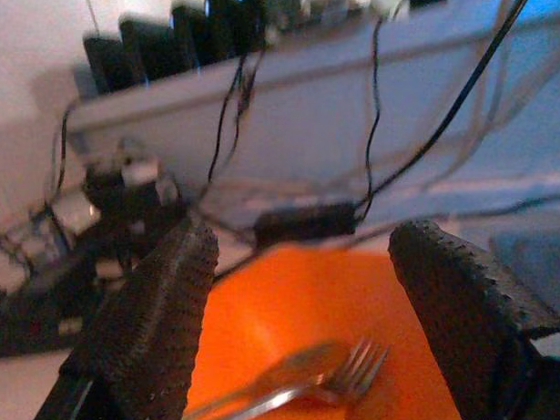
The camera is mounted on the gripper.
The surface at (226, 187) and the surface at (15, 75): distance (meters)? 0.375 metres
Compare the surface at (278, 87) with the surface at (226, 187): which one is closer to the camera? the surface at (278, 87)
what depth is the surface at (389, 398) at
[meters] 0.210 metres
